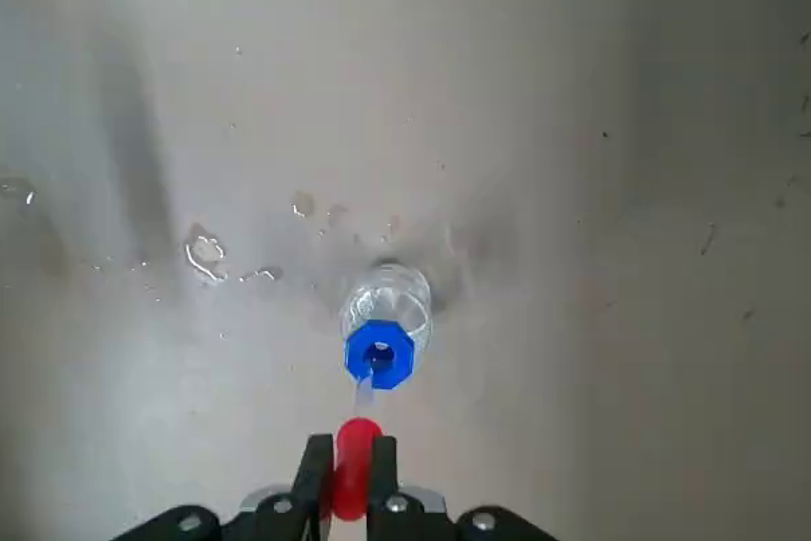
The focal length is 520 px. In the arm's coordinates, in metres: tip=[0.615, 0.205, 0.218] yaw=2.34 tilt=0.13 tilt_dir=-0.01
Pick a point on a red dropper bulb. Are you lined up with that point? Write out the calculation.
Red dropper bulb: at (356, 434)
Going straight down, the gripper lands at: (386, 343)
Error right in the image ≈ 0.000 m
Error up in the image ≈ 0.007 m (measured parallel to the ground, though from here the point appears below the landing spot)
Image right, in the arm's axes = (cos(yaw), sin(yaw)) = (cos(2.34), sin(2.34)) = (-0.696, 0.718)
Image up, in the arm's axes = (-sin(yaw), cos(yaw)) = (-0.718, -0.696)
Move = error right · image right + error up · image up = 0.000 · (-0.696, 0.718) + 0.007 · (-0.718, -0.696) = (-0.005, -0.005) m
Target = tip + move = (0.615, 0.205) + (-0.005, -0.005) = (0.610, 0.200) m
Distance to move = √((-0.005)² + (-0.005)²) = 0.007 m
Lined up (within 0.02 m)? 0.007 < 0.02, so yes
